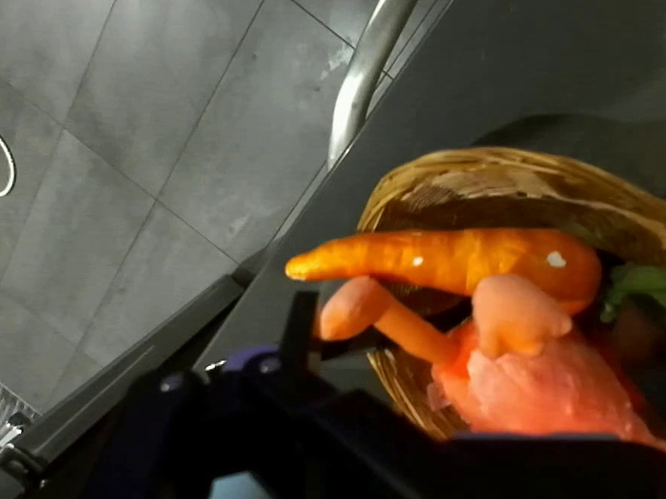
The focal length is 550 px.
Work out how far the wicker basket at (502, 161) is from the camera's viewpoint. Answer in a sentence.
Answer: Seen from the camera, the wicker basket at (502, 161) lies at a depth of 0.237 meters.
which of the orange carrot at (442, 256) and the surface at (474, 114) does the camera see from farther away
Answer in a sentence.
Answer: For the orange carrot at (442, 256) versus the surface at (474, 114), the deeper object is the surface at (474, 114).
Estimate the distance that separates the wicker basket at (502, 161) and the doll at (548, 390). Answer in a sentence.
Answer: The straight-line distance between the wicker basket at (502, 161) and the doll at (548, 390) is 0.101 meters.
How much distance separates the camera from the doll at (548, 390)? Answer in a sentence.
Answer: Seen from the camera, the doll at (548, 390) lies at a depth of 0.232 meters.
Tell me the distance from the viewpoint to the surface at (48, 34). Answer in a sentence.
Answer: The scene depth at the surface at (48, 34) is 1.385 meters.
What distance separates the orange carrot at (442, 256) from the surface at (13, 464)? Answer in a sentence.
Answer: distance from the orange carrot at (442, 256) to the surface at (13, 464) is roughly 0.800 meters
